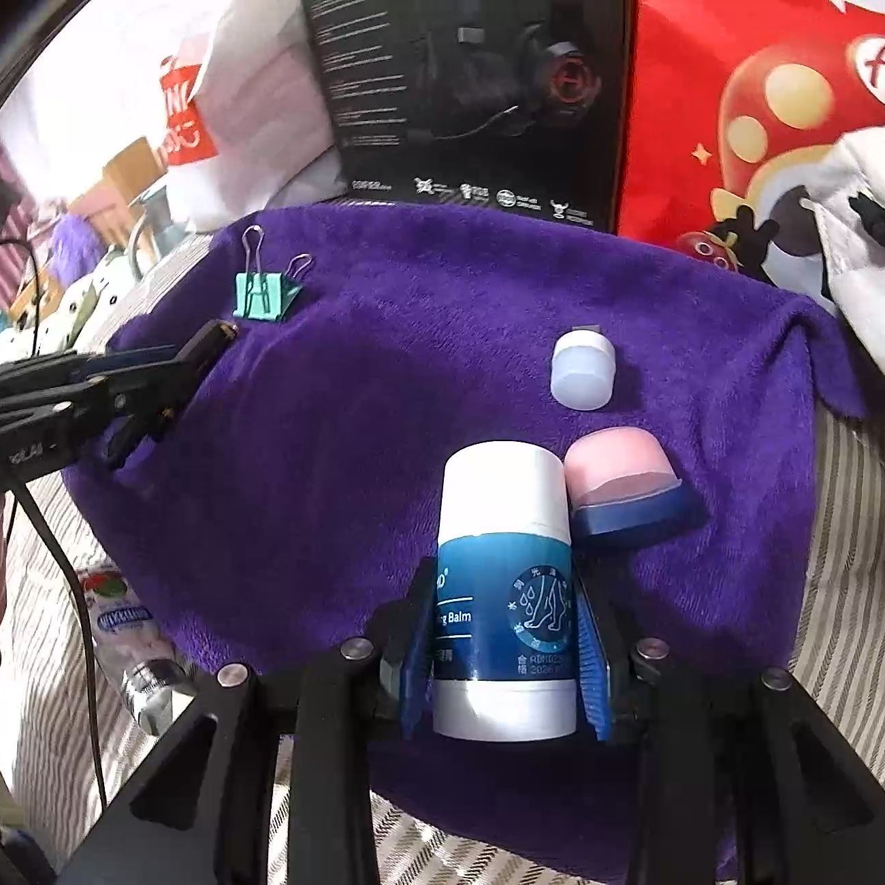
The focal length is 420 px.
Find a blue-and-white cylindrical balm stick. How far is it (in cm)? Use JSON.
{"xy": [505, 603], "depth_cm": 8.8}
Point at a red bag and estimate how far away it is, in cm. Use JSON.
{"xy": [713, 139], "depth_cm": 11.6}
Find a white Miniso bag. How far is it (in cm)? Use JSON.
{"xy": [267, 142], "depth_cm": 19.9}
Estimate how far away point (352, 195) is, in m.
0.263
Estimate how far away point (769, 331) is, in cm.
13.1
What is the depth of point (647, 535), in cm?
12.1
